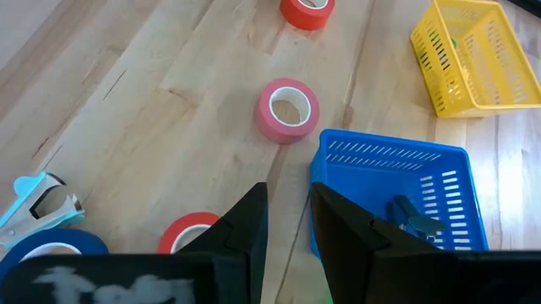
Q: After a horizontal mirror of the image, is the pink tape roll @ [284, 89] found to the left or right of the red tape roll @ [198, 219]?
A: left
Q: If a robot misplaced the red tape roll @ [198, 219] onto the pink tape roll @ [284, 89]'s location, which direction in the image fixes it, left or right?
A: left
